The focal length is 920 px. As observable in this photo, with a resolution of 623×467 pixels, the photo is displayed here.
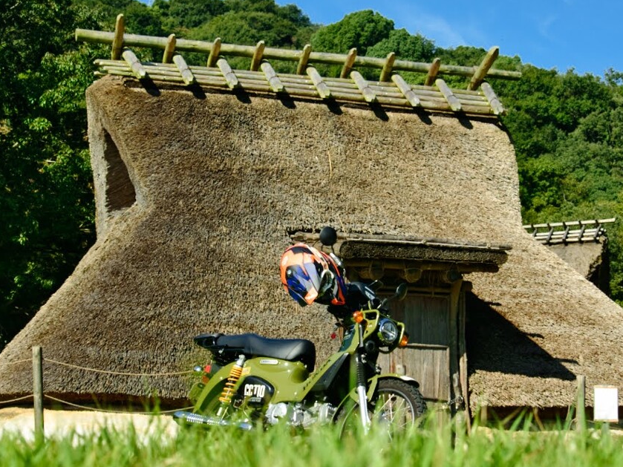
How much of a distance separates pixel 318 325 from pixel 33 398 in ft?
9.64

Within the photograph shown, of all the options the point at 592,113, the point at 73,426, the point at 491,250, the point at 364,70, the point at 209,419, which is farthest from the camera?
the point at 592,113

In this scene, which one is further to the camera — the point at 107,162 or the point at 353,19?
the point at 353,19

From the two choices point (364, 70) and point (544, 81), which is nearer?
point (364, 70)

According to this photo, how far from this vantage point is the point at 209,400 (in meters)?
7.15

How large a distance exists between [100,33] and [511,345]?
668cm

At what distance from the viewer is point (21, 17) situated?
2149cm

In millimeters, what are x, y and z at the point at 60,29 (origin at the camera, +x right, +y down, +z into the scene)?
(-5964, -4853, 21813)

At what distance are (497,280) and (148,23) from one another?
3301 centimetres

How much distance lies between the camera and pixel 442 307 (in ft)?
31.7

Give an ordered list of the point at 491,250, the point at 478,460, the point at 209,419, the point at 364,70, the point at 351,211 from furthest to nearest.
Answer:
the point at 364,70
the point at 351,211
the point at 491,250
the point at 209,419
the point at 478,460

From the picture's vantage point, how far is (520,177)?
41934mm

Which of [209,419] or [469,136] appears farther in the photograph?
[469,136]

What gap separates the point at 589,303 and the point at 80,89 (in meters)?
10.9

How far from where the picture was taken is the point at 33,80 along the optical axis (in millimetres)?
17478

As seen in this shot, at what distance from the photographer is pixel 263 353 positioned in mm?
7090

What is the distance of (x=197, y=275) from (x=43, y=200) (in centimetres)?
727

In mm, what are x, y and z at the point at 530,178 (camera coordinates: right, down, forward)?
(10120, -2539, 42338)

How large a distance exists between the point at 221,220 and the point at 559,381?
4.08 m

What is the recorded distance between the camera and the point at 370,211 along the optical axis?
11.1 meters

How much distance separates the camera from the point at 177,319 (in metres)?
9.25

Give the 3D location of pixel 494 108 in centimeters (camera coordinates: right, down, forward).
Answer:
(261, -180, 1312)

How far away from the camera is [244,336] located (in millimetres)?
7215
